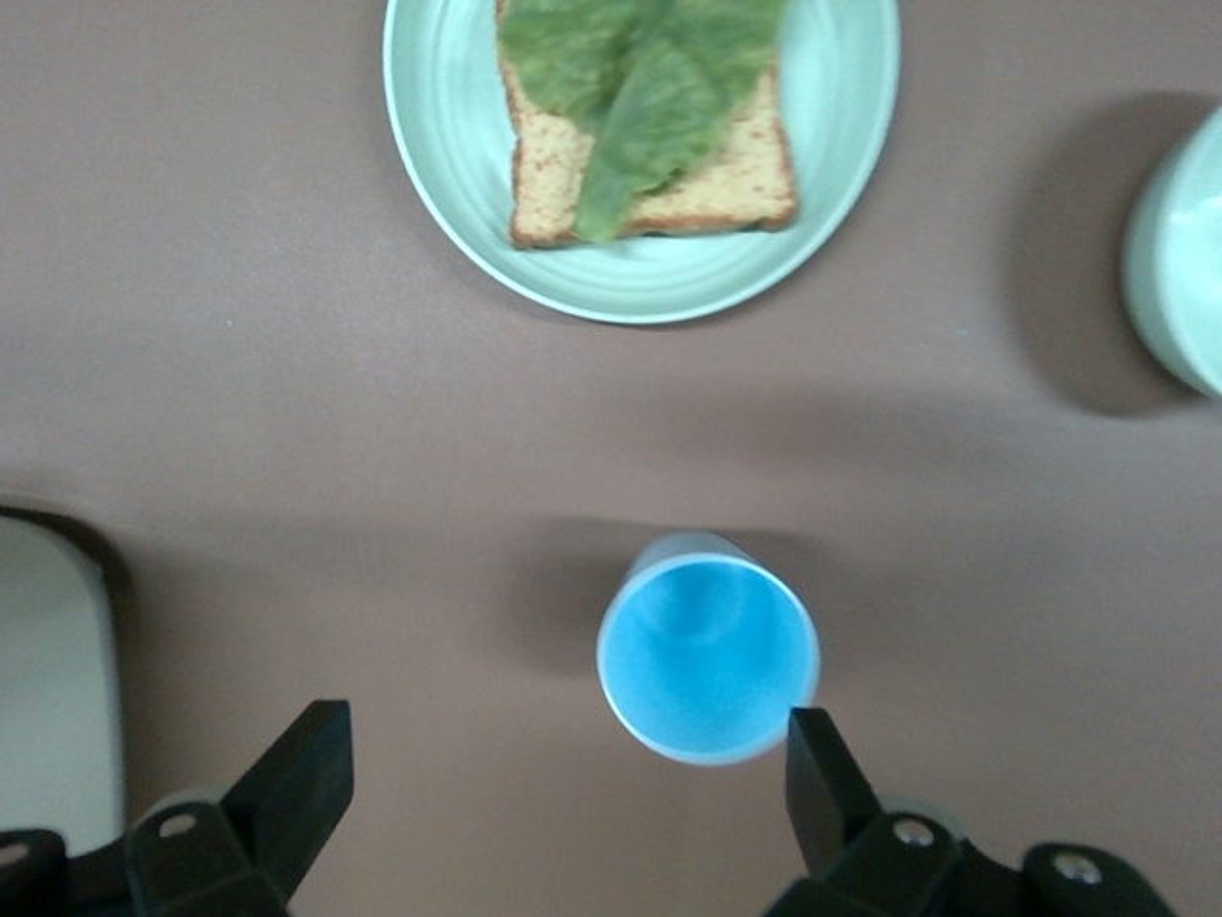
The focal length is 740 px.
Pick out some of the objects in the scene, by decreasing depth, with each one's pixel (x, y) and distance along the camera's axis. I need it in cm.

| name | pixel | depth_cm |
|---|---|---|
| blue plastic cup | [705, 656] | 33.4 |
| light green plate | [455, 138] | 30.3 |
| bread slice | [749, 182] | 29.1 |
| green lettuce leaf | [657, 85] | 26.9 |

